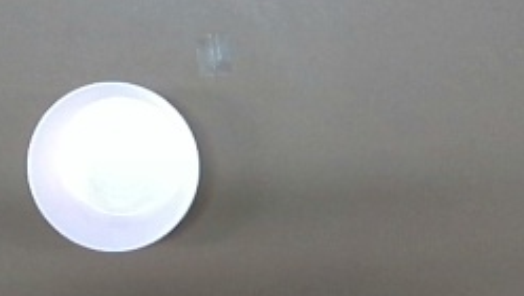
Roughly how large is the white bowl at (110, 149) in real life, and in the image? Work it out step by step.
Real size ≈ 12.1 cm
Opposite edges: (28, 167), (197, 167)
Size in the image = 197 − 28 = 169 px
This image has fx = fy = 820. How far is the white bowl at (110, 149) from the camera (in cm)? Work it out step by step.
Depth = focal length × real size / size in the image = 820 × 12.1 / 169 = 58.7 cm
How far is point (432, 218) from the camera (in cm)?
61.4
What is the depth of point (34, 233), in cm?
61.6
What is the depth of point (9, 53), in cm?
60.2
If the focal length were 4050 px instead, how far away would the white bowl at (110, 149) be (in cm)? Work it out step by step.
Depth = focal length × real size / size in the image = 4050 × 12.1 / 169 = 290.0 cm
